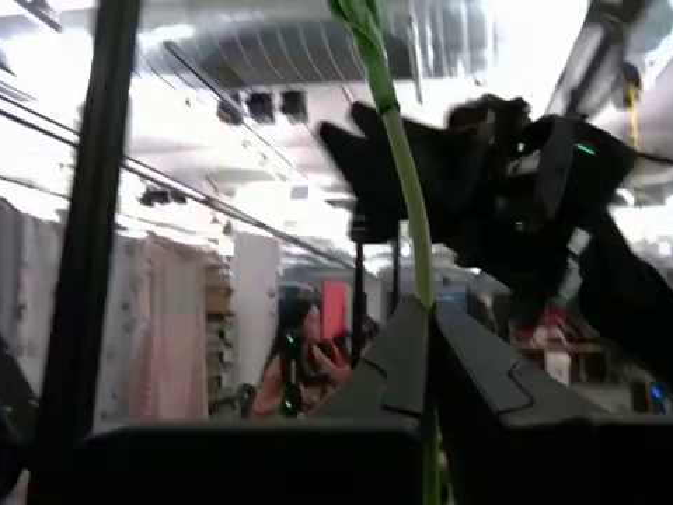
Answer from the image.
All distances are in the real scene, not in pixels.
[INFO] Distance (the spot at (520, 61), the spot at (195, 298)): 2.76 m
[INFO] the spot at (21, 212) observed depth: 2.35 m
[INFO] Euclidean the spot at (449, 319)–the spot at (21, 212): 2.75 m
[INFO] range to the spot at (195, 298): 3.58 m
